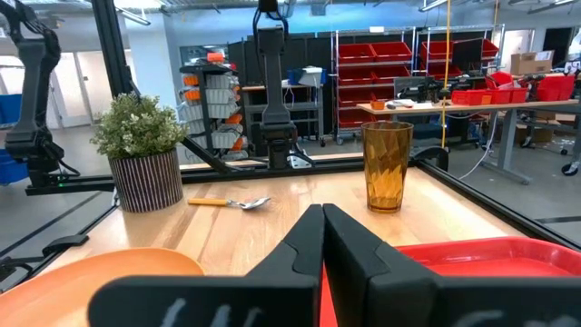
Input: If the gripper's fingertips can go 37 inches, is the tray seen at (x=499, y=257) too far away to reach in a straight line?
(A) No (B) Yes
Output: A
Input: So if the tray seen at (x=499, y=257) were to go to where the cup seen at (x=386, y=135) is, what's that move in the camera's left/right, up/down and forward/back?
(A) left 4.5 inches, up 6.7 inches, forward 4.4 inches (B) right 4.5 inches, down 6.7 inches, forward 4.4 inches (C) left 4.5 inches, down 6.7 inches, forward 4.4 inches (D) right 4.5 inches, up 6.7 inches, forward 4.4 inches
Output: A
